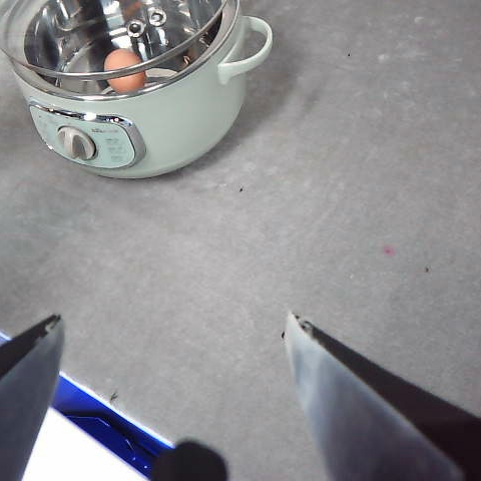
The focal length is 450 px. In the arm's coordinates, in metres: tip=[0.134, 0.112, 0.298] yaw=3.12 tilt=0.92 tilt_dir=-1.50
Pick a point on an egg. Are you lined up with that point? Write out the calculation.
Egg: pixel (122, 59)
Spot straight below the gripper: (220, 457)
Gap right in the picture ≈ -0.087 m
Gap up in the picture ≈ 0.371 m
Picture right, in the arm's axes = (cos(yaw), sin(yaw)) = (cos(3.12), sin(3.12)) = (-1.000, 0.022)
Picture up, in the arm's axes = (-sin(yaw), cos(yaw)) = (-0.022, -1.000)
Move = gap right × picture right + gap up × picture up = -0.087 × (-1.000, 0.022) + 0.371 × (-0.022, -1.000) = (0.079, -0.373) m
New position = tip + move = (0.134, 0.112) + (0.079, -0.373) = (0.213, -0.261) m
Distance to move = √(0.079² + (-0.373)²) = 0.381 m
Lined up (within 0.02 m)? 0.381 ≥ 0.02, so no
